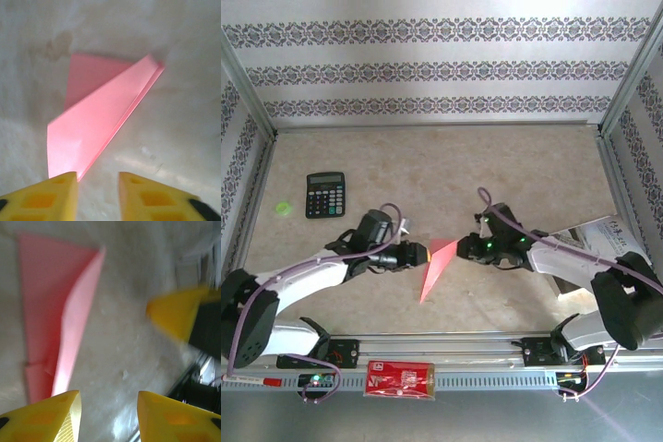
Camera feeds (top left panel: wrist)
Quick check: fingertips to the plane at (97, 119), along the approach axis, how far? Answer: 0.068 m
